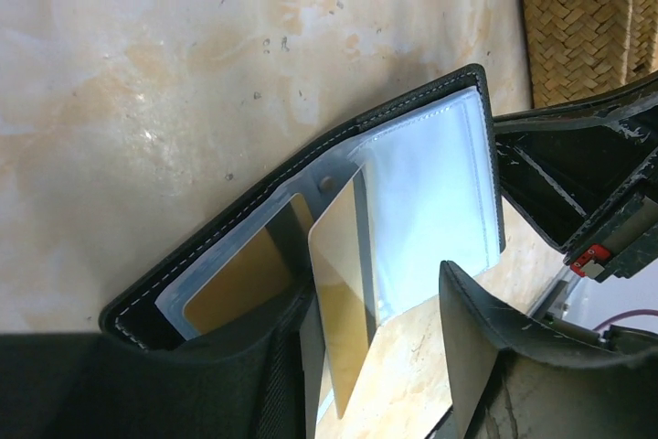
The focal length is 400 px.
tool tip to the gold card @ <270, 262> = 0.043 metres
